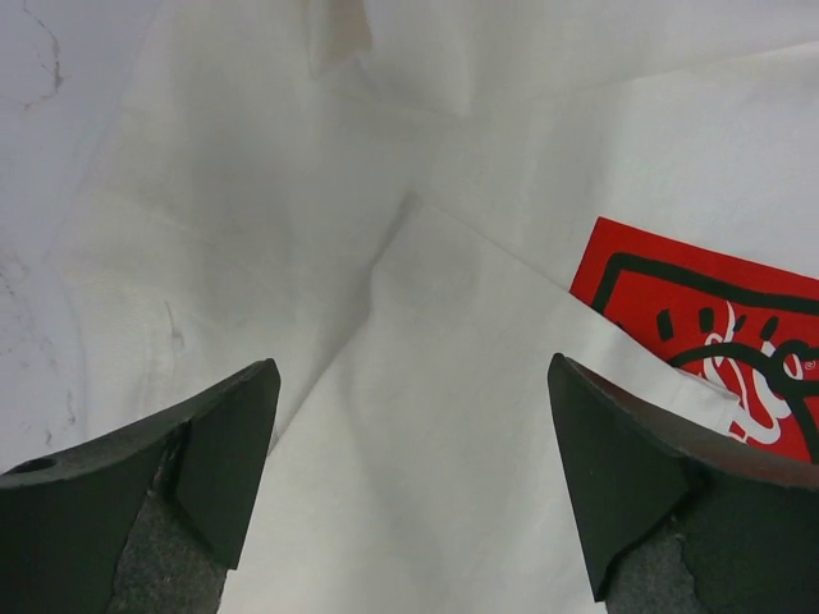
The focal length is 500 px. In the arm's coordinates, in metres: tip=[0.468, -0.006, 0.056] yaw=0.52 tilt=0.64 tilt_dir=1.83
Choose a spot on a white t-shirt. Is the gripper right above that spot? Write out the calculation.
White t-shirt: pixel (422, 320)
Spot straight below the gripper: (391, 331)
Offset right in the picture: about 0.012 m
Offset up in the picture: about 0.003 m
Picture right, in the arm's axes = (cos(yaw), sin(yaw)) = (cos(0.52), sin(0.52)) = (0.868, 0.497)
Picture up, in the arm's axes = (-sin(yaw), cos(yaw)) = (-0.497, 0.868)
Move = offset right * picture right + offset up * picture up = 0.012 * (0.868, 0.497) + 0.003 * (-0.497, 0.868) = (0.009, 0.009) m
Goal = tip + move = (0.468, -0.006) + (0.009, 0.009) = (0.477, 0.003) m
Distance to move = sqrt(0.009^2 + 0.009^2) = 0.013 m
Lined up (within 0.02 m)? 0.013 < 0.02, so yes
